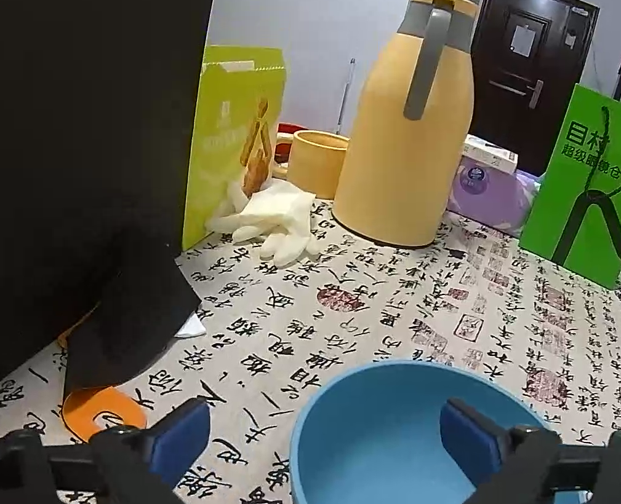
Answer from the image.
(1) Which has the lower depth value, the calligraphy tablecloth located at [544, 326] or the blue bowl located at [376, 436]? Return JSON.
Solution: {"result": "blue bowl"}
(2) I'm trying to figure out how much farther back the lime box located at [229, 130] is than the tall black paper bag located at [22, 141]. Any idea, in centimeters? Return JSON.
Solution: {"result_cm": 23.2}
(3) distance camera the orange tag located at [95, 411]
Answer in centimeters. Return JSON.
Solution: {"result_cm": 25.2}
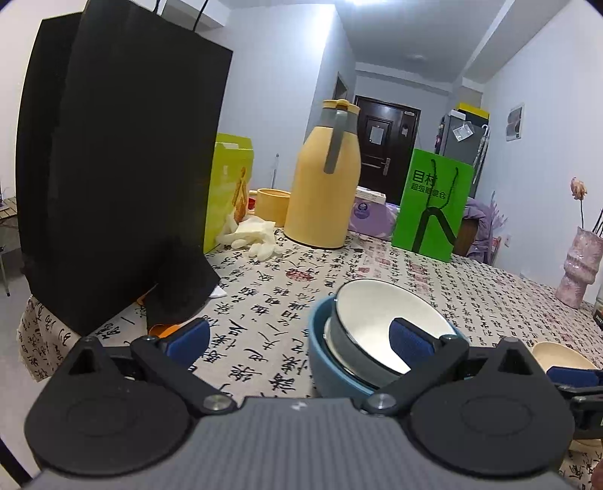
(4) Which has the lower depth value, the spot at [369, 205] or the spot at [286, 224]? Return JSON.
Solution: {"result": "spot at [286, 224]"}
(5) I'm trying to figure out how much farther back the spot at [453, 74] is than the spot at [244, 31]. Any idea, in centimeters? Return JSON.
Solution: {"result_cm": 63.9}
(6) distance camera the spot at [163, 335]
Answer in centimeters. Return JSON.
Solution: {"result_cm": 24.8}
